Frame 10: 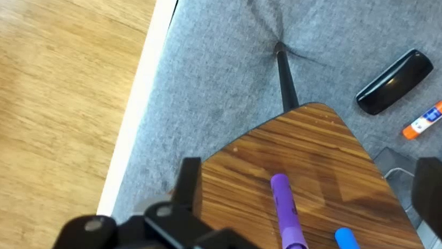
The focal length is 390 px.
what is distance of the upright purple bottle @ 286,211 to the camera 0.322 m.
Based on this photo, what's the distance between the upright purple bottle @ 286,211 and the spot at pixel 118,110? 1.155 m.
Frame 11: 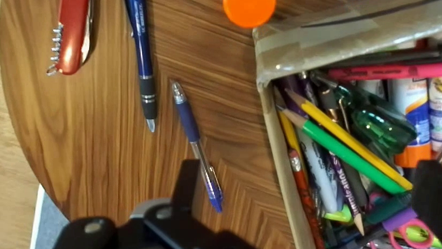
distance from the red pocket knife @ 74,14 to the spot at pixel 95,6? 0.018 m.
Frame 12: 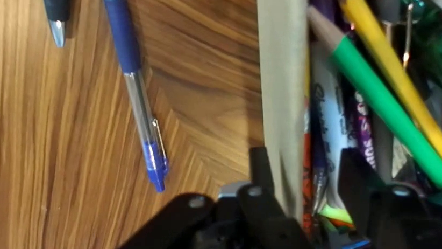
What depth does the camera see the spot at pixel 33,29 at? 0.214 m.
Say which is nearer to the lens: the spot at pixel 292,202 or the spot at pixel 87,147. The spot at pixel 292,202.
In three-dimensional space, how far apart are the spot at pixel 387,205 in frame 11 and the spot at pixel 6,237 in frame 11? 1.891 m.
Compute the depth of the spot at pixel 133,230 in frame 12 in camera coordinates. 0.290 m.
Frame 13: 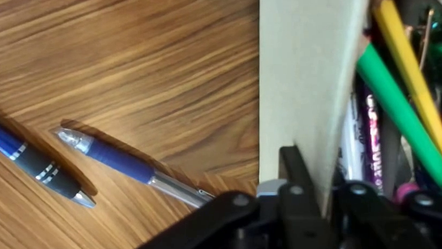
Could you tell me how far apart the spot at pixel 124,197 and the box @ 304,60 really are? 0.152 m.
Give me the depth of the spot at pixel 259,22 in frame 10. 0.808 m.
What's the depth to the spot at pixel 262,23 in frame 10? 0.809 m.
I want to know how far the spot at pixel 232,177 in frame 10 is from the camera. 0.383 m.
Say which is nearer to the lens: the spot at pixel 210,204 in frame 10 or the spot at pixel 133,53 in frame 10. The spot at pixel 210,204 in frame 10.
